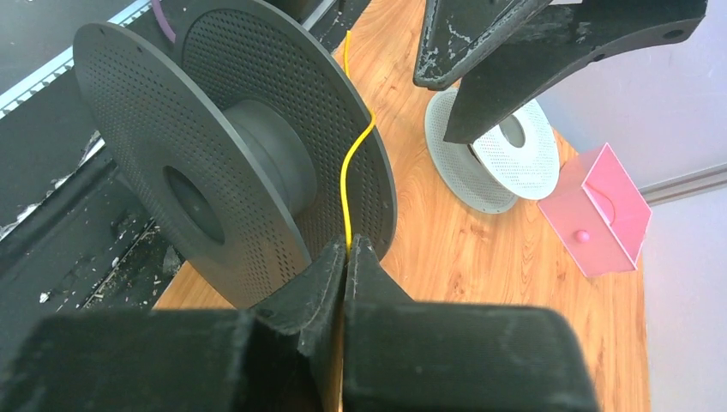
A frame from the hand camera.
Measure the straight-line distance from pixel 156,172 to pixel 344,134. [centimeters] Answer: 11.7 cm
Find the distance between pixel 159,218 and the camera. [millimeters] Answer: 270 mm
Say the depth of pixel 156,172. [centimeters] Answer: 21.6 cm
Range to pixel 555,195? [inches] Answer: 22.0 in
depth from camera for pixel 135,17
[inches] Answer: 12.8 in
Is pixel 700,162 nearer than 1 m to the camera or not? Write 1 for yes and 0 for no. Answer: 1
